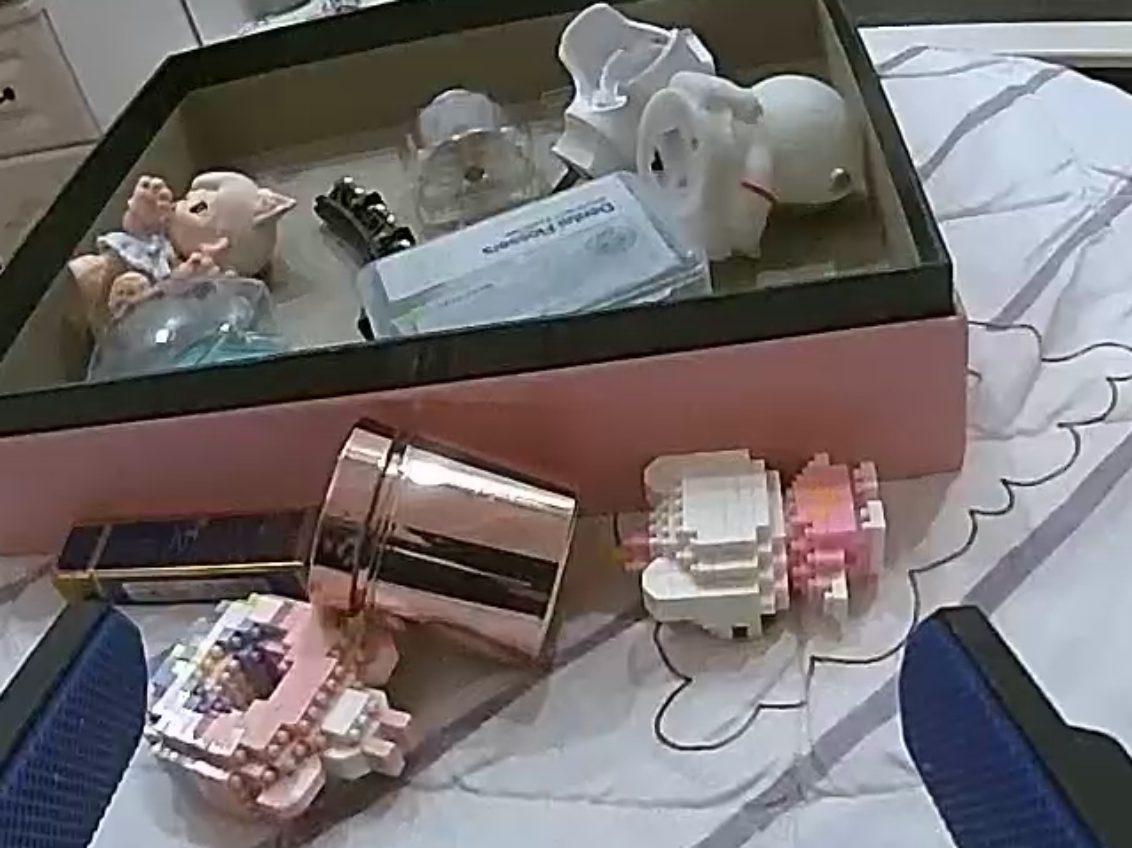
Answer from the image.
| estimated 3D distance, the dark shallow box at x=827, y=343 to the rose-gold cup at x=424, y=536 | 9.5 cm |
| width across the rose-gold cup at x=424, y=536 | 3.6 cm |
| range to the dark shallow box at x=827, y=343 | 23.0 cm |
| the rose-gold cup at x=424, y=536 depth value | 22.3 cm |
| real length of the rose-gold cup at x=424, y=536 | 5.2 cm |
